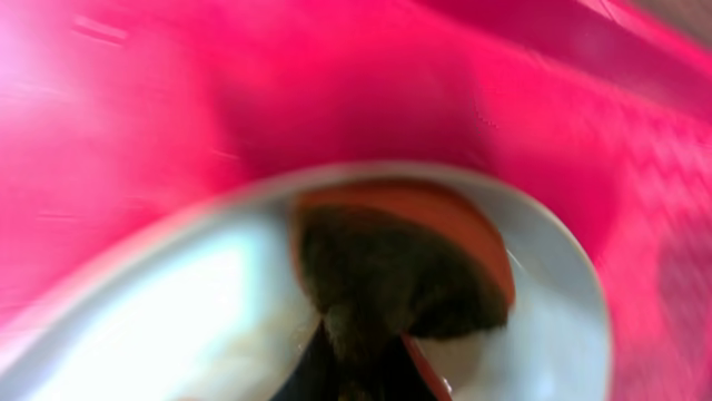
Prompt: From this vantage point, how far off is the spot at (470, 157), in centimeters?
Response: Maybe 12.6 cm.

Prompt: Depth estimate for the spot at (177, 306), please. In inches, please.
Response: It's 3.6 in away.

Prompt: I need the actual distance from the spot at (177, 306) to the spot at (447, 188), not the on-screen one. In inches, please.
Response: The distance is about 3.5 in.

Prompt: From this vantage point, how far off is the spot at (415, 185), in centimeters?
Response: Its depth is about 11.6 cm.

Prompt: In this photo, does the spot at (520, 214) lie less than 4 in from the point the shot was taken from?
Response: no

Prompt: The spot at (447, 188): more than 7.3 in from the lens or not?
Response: no

